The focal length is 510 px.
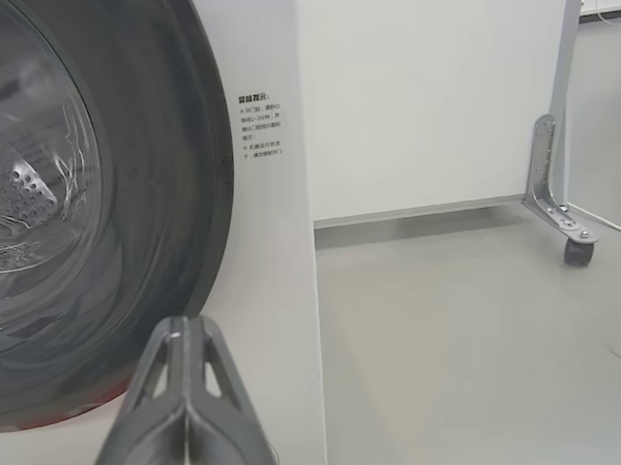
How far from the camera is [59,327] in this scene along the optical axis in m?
0.415

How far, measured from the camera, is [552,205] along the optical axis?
4.016ft

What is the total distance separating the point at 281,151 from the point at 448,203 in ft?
2.760

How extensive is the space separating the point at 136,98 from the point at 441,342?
695 millimetres

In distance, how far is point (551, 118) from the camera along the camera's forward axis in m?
1.178

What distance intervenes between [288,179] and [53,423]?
317mm

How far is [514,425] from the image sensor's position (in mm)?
716

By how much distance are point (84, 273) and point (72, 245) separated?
2.7 centimetres

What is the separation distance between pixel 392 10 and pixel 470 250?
50.9cm

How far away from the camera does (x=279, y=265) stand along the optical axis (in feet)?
1.521

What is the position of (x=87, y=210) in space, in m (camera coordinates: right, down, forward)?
(-0.185, -0.021, 0.409)

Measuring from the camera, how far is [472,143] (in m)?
1.164

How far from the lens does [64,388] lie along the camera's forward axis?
42.0cm

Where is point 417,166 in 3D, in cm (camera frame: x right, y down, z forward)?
(21.2, -13.0, 116.0)

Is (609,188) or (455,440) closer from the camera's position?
(455,440)

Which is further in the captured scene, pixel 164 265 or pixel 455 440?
pixel 455 440

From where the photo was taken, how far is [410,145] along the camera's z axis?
1.139 m

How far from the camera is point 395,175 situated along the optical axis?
45.59 inches

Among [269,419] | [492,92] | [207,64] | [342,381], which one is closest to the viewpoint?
[207,64]

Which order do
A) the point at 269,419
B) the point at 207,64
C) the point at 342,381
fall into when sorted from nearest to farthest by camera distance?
the point at 207,64 → the point at 269,419 → the point at 342,381

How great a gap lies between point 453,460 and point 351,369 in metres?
0.228

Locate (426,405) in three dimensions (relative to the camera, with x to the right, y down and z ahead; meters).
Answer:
(0.168, 0.252, 0.760)

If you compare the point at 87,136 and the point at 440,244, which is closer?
the point at 87,136
